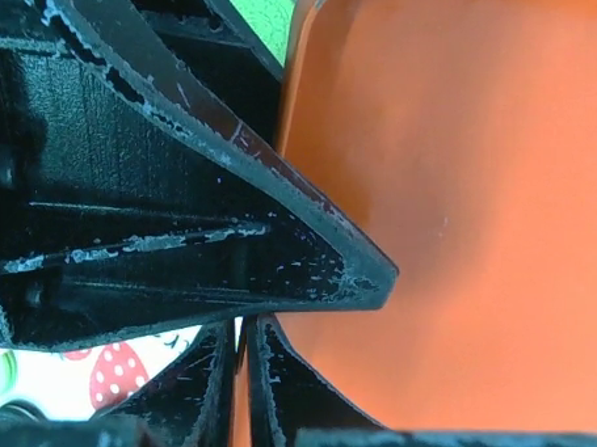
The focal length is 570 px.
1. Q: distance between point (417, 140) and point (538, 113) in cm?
The distance is about 2.8 cm.
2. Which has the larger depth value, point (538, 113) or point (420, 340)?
Point (420, 340), I'd say.
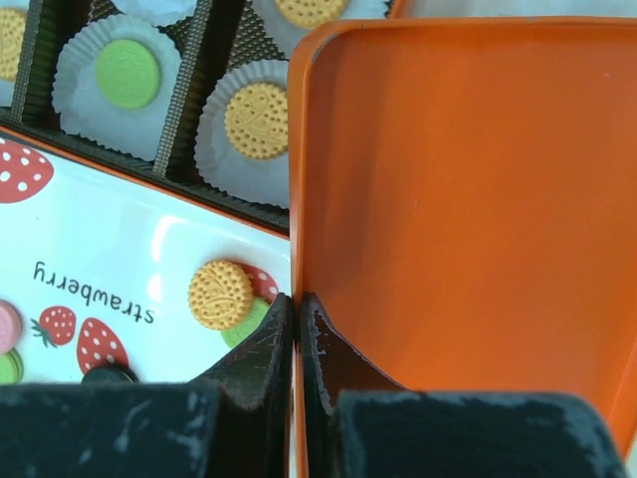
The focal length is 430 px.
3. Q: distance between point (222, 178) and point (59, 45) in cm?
The distance is about 13.8 cm.
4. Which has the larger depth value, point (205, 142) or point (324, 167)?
Point (205, 142), I'd say.
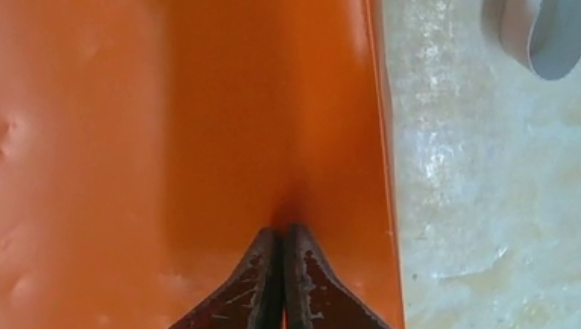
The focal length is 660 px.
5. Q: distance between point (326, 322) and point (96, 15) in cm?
The distance is about 10.1 cm.
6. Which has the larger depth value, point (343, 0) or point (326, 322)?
Point (343, 0), I'd say.
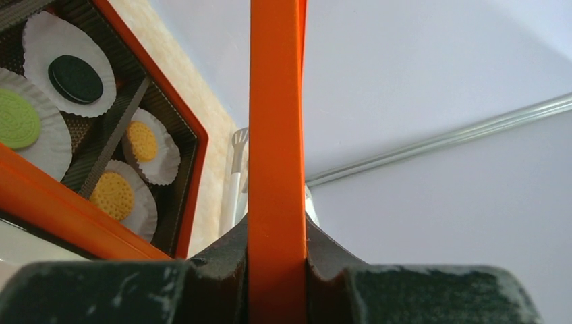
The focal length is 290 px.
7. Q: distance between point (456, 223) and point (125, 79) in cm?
The distance is about 74.3 cm.
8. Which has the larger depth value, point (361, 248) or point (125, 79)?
Point (361, 248), I'd say.
